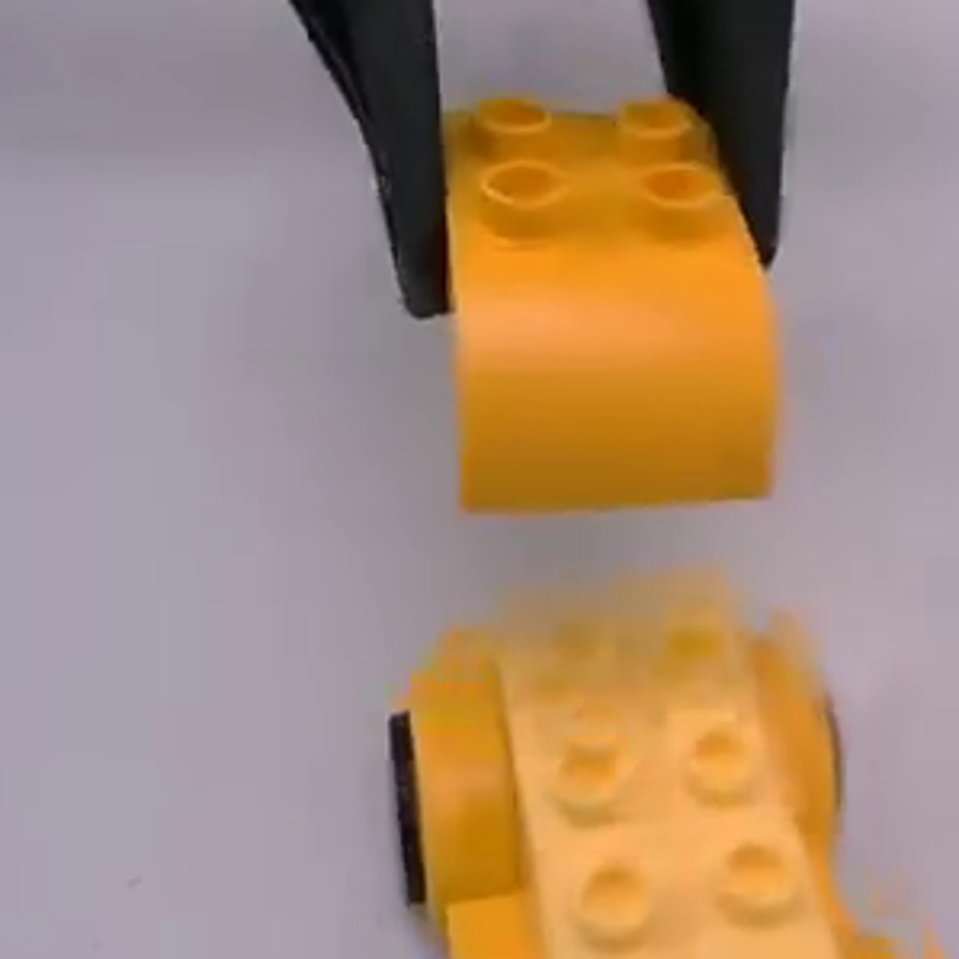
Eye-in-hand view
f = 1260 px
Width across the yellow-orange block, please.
30 millimeters.
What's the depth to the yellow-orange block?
121 millimeters.
